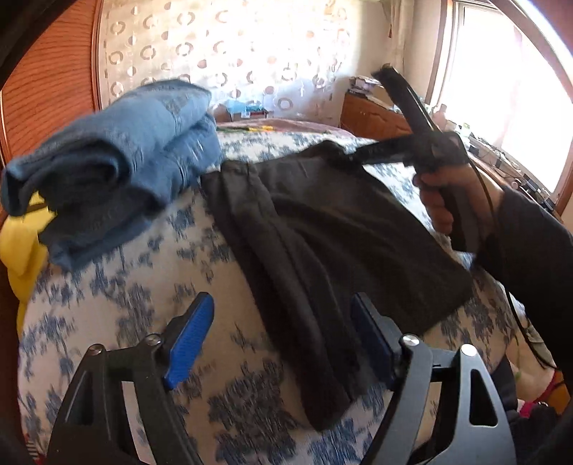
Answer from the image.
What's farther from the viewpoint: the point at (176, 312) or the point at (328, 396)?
point at (176, 312)
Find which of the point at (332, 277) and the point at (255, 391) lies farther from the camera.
point at (332, 277)
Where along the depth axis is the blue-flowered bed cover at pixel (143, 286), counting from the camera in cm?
14.6
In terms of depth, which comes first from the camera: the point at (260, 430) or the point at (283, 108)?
point at (260, 430)
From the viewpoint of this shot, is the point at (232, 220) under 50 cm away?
Yes
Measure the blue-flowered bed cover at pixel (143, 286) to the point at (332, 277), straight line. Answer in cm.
14.6
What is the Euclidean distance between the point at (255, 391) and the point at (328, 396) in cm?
4.2
